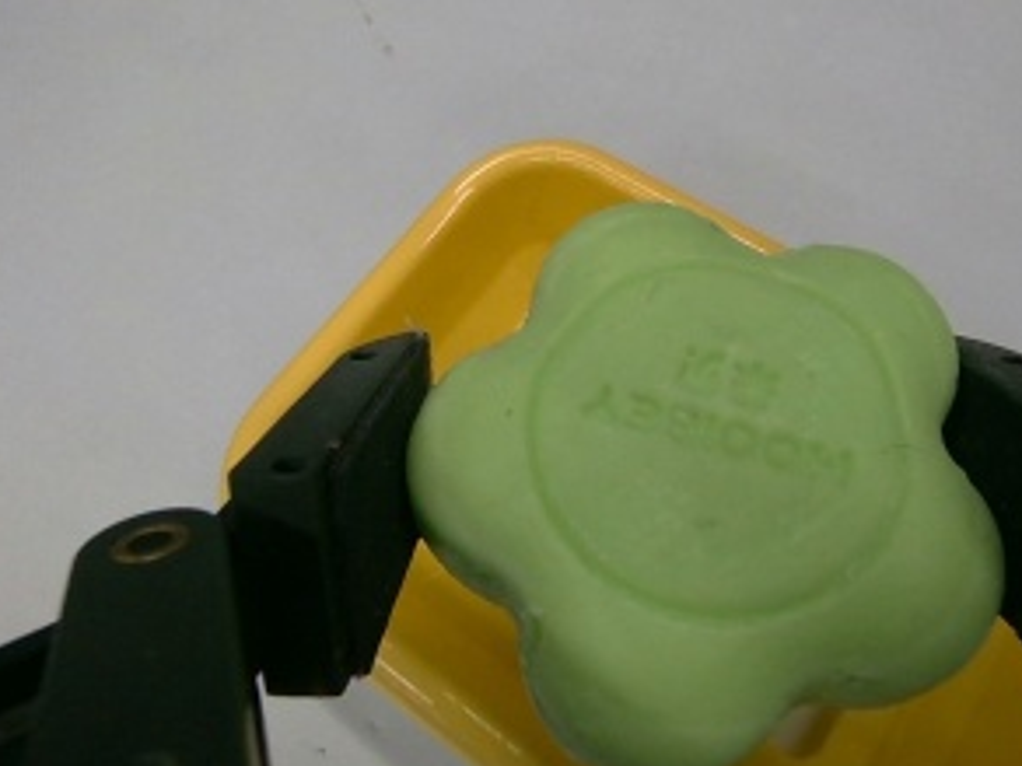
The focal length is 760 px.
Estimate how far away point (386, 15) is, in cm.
20.9
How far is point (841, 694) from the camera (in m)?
0.070
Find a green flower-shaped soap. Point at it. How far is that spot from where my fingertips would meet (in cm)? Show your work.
Where the fingertips would meet: at (671, 400), depth: about 11.2 cm
Green flower-shaped soap: at (691, 487), depth: about 6.9 cm
Forward = object depth - fingertip depth = 6.9 - 11.2 = -4.3 cm
Right of the fingertips: about -0.2 cm
Down from the fingertips: about 0.5 cm
Distance = sqrt(forward^2 + right^2 + down^2) = sqrt((-4.3)^2 + (-0.2)^2 + 0.5^2) = 4.3 cm
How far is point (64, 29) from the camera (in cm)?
21.5
